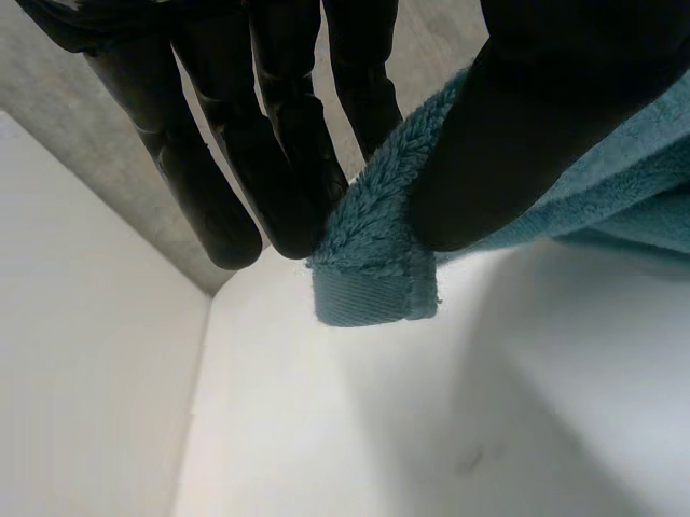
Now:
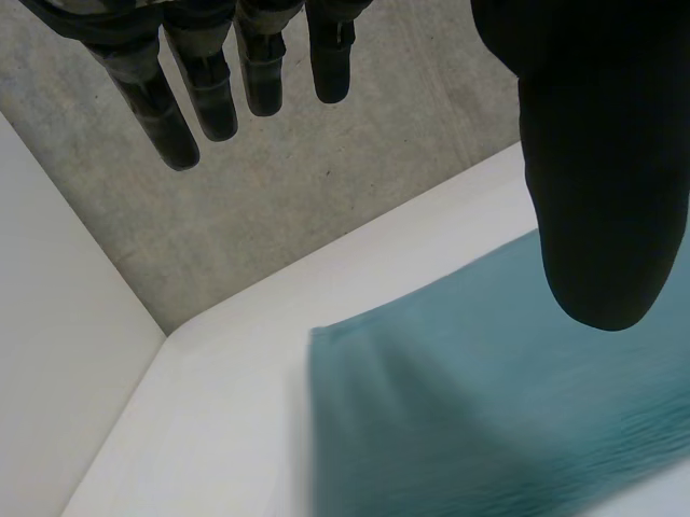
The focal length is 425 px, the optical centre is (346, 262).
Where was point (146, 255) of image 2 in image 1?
[176, 231]
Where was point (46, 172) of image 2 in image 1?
[71, 172]
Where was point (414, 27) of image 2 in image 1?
out of view
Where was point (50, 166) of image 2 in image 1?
[72, 165]
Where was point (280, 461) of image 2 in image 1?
[351, 371]
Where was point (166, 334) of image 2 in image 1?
[211, 296]
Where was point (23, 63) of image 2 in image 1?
[24, 71]
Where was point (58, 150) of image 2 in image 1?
[76, 148]
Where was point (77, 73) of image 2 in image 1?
[75, 72]
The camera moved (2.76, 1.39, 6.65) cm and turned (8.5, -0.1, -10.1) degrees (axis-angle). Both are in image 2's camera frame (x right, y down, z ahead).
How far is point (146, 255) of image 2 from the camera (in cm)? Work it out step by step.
In image 1: (176, 231)
Lens distortion: small
With the camera's turn undone = (176, 231) rotated by (-8.5, 0.1, 10.1) degrees = (180, 265)
Parallax in x = 180 − 146 = 34 px
Pixels from centre = 180 − 346 = -166 px
Depth = (focal length × move right − pixels from centre × move ahead) / parallax = (425 × 2.76 − (-166) × 6.65) / 34 = (1173 − (-1103.9)) / 34 = 2276.9 / 34 = 67.0 cm
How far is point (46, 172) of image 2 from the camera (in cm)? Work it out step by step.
In image 1: (71, 172)
Lens distortion: small
With the camera's turn undone = (71, 172) rotated by (-8.5, 0.1, 10.1) degrees = (94, 191)
Parallax in x = 94 − 46 = 48 px
Pixels from centre = 94 − 346 = -252 px
Depth = (focal length × move right − pixels from centre × move ahead) / parallax = (425 × 2.76 − (-252) × 6.65) / 48 = (1173 − (-1675.8)) / 48 = 2848.8 / 48 = 59.4 cm
